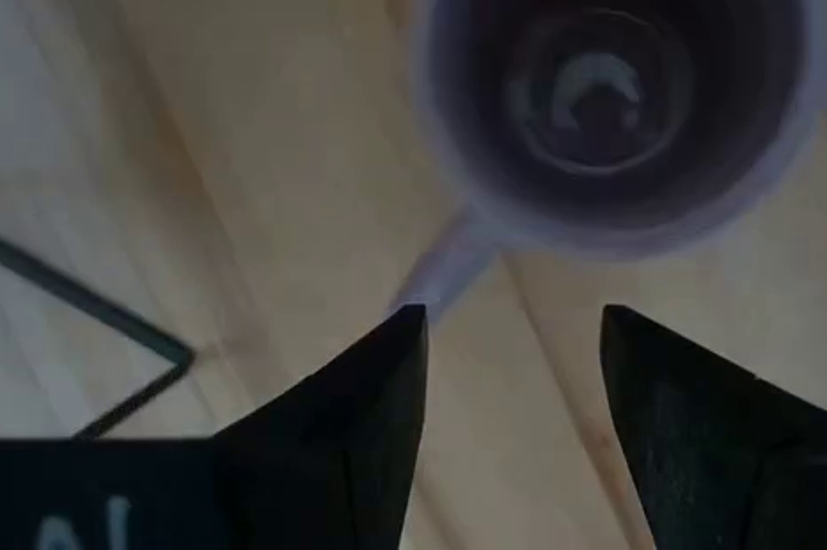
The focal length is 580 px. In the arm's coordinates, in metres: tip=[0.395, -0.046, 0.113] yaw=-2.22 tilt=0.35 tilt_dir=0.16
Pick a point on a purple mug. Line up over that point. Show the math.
Purple mug: pixel (623, 34)
Where the gripper would land: (578, 252)
Gap right in the picture ≈ 0.016 m
Gap up in the picture ≈ 0.077 m
Picture right, in the arm's axes = (cos(yaw), sin(yaw)) = (cos(-2.22), sin(-2.22)) = (-0.605, -0.797)
Picture up, in the arm's axes = (-sin(yaw), cos(yaw)) = (0.797, -0.605)
Move = gap right · picture right + gap up · picture up = 0.016 · (-0.605, -0.797) + 0.077 · (0.797, -0.605) = (0.052, -0.059) m
New position = tip + move = (0.395, -0.046) + (0.052, -0.059) = (0.447, -0.105) m
Length of the move = √(0.052² + (-0.059)²) = 0.079 m
Lined up before moving (within 0.02 m)? 0.079 ≥ 0.02, so no
